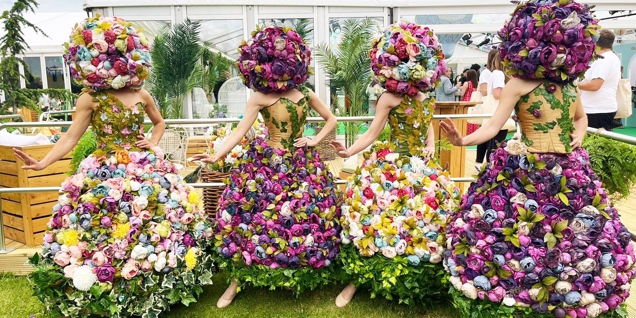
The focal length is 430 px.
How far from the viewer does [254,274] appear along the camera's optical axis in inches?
117

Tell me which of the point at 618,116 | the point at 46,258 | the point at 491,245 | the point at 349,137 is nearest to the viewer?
the point at 491,245

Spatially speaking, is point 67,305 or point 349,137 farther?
point 349,137

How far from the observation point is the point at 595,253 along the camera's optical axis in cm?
217

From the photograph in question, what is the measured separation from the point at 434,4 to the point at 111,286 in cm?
787

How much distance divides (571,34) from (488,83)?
134 inches

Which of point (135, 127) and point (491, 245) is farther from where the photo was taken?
point (135, 127)

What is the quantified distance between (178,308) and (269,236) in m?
0.93

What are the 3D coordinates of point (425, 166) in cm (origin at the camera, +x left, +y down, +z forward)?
(-76, 5, 305)

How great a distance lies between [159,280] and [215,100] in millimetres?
7591

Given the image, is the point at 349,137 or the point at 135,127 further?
the point at 349,137

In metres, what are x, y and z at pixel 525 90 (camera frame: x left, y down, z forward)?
(-1.13, -0.37, 2.35)

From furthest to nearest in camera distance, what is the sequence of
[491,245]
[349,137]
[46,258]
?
[349,137] > [46,258] > [491,245]

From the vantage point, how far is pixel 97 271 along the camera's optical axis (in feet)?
8.69

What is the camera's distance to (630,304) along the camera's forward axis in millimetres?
2961

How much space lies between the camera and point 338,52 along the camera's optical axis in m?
8.78

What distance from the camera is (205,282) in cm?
305

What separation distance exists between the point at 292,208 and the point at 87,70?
160 centimetres

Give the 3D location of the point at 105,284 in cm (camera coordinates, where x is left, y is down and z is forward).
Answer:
(131, 77, 265)

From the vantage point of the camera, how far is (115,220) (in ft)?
8.96

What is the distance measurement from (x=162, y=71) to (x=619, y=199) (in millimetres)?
8077

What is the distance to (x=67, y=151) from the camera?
2823 mm

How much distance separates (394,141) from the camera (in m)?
3.12
